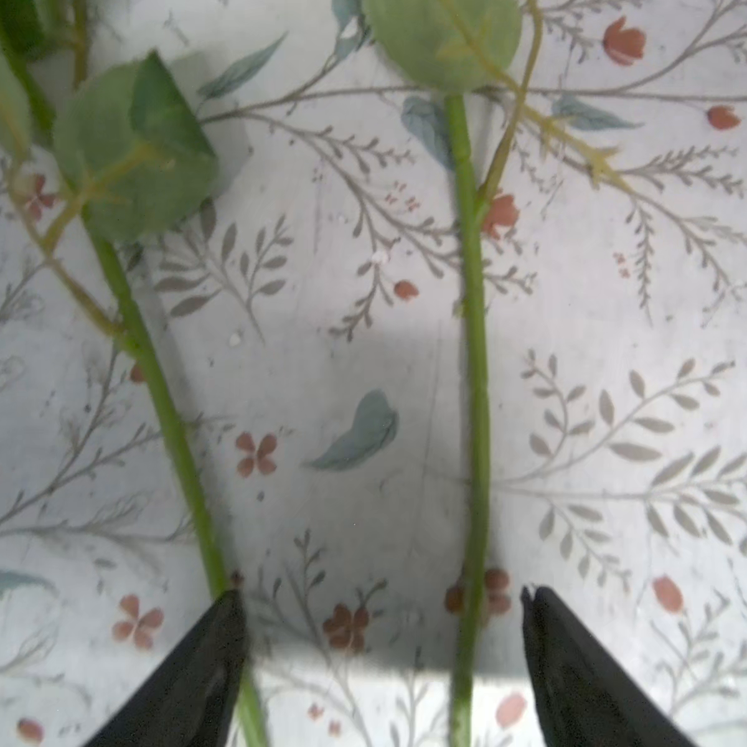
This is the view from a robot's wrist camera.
fingertip plane to the green flower stem at pixel [456, 115] (centimetres): 6.5
the green flower stem at pixel [456, 115] lateral displacement (centimetres; count right as positive): 2.0
TCP vertical move in camera frame for the green flower stem at pixel [456, 115]: up
